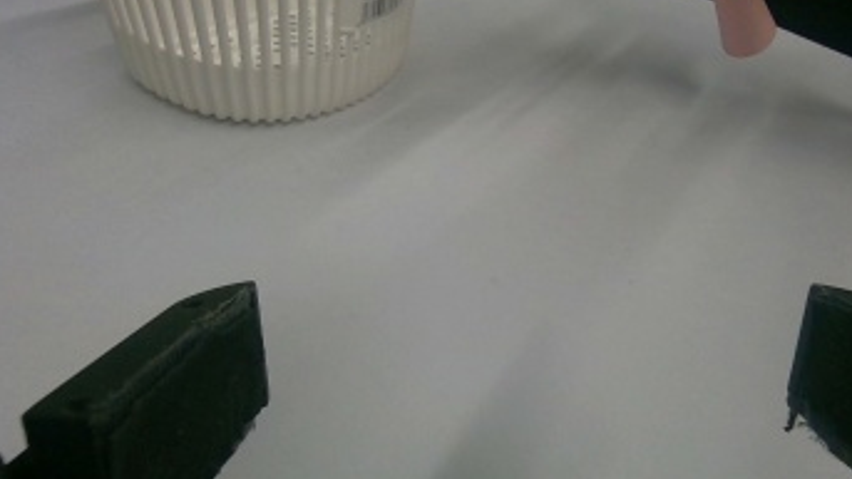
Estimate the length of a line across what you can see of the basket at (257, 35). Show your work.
Actual size ≈ 13.5 cm
Edges: (117, 44), (408, 44)
Size in the image = 408 − 117 = 291 px
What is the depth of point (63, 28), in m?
0.27
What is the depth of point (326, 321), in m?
0.20
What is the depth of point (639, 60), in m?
0.40
